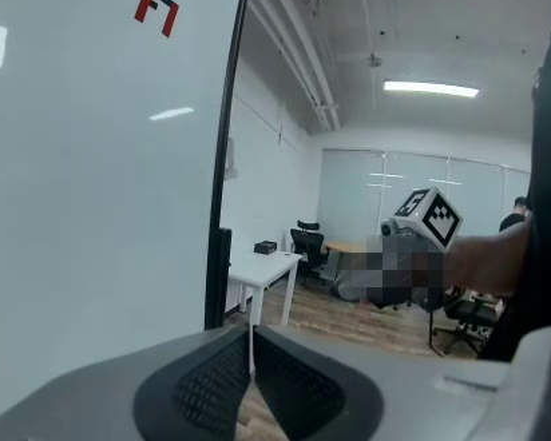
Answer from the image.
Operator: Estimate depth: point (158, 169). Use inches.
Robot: approx. 7.2in
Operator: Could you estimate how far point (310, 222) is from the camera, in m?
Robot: approx. 3.674m
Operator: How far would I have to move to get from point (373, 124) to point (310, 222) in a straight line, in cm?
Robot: approx. 211.9cm
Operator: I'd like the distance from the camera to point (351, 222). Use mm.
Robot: approx. 3511mm
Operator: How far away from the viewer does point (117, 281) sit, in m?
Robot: approx. 0.149m
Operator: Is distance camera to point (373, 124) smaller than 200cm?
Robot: no
